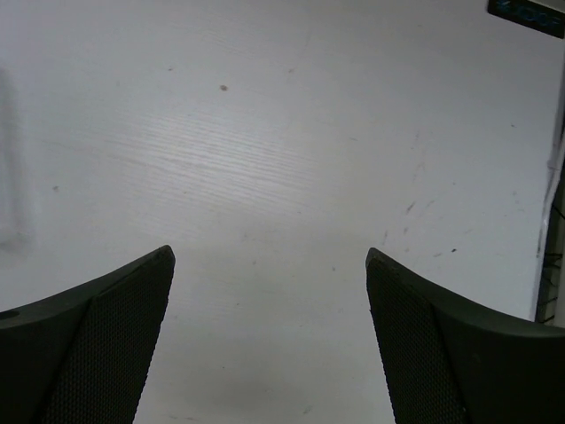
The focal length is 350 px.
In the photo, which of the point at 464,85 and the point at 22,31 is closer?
the point at 22,31

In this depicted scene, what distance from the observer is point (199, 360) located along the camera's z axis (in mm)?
330

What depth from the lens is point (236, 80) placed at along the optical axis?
35.9 cm

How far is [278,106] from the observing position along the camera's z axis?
1.190ft

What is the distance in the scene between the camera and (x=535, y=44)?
0.420 m

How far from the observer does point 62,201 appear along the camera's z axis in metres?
0.323

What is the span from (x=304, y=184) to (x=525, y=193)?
0.866ft

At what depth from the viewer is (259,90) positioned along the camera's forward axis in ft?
1.185

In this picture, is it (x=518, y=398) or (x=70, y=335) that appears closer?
(x=518, y=398)

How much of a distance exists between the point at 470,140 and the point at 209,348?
362 millimetres

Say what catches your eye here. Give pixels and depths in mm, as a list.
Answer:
- table [265, 176]: 355 mm

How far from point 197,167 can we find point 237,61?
118mm

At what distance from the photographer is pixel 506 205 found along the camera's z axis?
0.396 m

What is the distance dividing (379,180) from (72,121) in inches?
12.30

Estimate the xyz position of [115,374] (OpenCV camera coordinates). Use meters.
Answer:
(-0.048, 0.047, 0.099)

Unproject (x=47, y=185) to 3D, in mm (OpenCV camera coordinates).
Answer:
(-220, -24, 322)

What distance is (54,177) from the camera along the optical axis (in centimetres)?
32.4

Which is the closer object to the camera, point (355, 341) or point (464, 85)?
point (355, 341)
